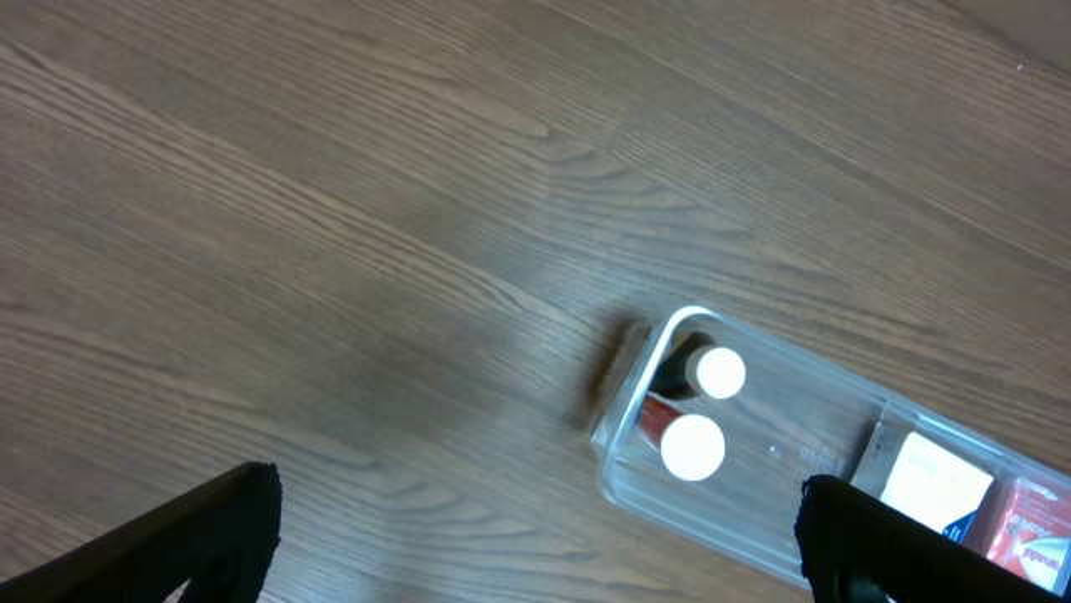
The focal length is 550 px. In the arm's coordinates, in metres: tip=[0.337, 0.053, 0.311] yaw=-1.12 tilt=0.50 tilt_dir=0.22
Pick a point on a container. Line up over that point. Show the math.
Container: at (809, 419)
Where the gripper would land: (482, 359)
Error right in the image ≈ 0.264 m
Error up in the image ≈ -0.048 m
Image right, in the arm's axes = (cos(yaw), sin(yaw)) = (cos(-1.12), sin(-1.12)) = (0.436, -0.900)
Image up, in the arm's axes = (-sin(yaw), cos(yaw)) = (0.900, 0.436)
Move = error right × image right + error up × image up = 0.264 × (0.436, -0.900) + (-0.048) × (0.900, 0.436) = (0.072, -0.259) m
Goal = tip + move = (0.337, 0.053) + (0.072, -0.259) = (0.409, -0.206) m
Length of the move = √(0.072² + (-0.259)²) = 0.269 m
Already lined up (within 0.02 m)? 0.269 ≥ 0.02, so no
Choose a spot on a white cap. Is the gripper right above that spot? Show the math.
White cap: at (693, 441)
Where the gripper would land: (482, 359)
Error right in the image ≈ 0.107 m
Error up in the image ≈ -0.032 m
Image right, in the arm's axes = (cos(yaw), sin(yaw)) = (cos(-1.12), sin(-1.12)) = (0.436, -0.900)
Image up, in the arm's axes = (-sin(yaw), cos(yaw)) = (0.900, 0.436)
Move = error right × image right + error up × image up = 0.107 × (0.436, -0.900) + (-0.032) × (0.900, 0.436) = (0.018, -0.110) m
Goal = tip + move = (0.337, 0.053) + (0.018, -0.110) = (0.355, -0.057) m
Length of the move = √(0.018² + (-0.110)²) = 0.111 m
Lined up (within 0.02 m)? 0.111 ≥ 0.02, so no
